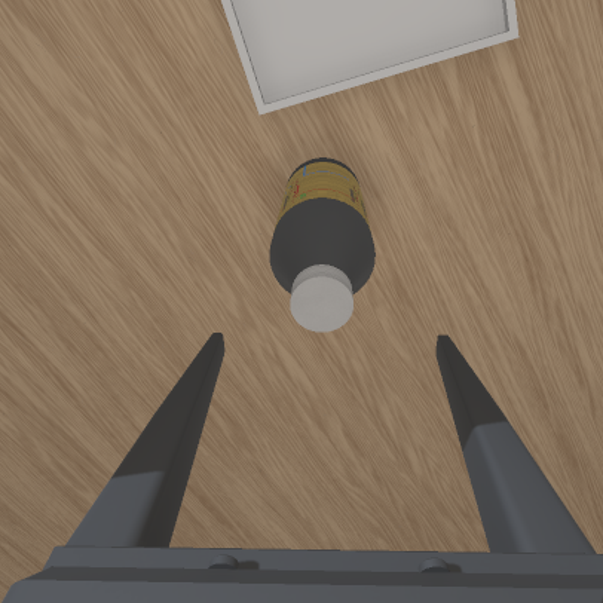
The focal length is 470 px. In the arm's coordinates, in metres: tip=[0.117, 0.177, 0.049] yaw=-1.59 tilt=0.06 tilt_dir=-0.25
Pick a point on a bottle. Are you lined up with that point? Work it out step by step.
Bottle: pixel (323, 244)
Spot straight below the gripper: (327, 226)
Gap right in the image ~ -0.003 m
Gap up in the image ~ -0.006 m
Image right, in the arm's axes = (cos(yaw), sin(yaw)) = (cos(-1.59), sin(-1.59)) = (-0.019, -1.000)
Image up, in the arm's axes = (-sin(yaw), cos(yaw)) = (1.000, -0.019)
Move = gap right * image right + gap up * image up = -0.003 * (-0.019, -1.000) + (-0.006) * (1.000, -0.019) = (-0.006, 0.003) m
New position = tip + move = (0.117, 0.177) + (-0.006, 0.003) = (0.111, 0.180) m
Distance to move = sqrt((-0.006)**2 + 0.003**2) = 0.007 m
Lined up (within 0.02 m)? 0.007 < 0.02, so yes
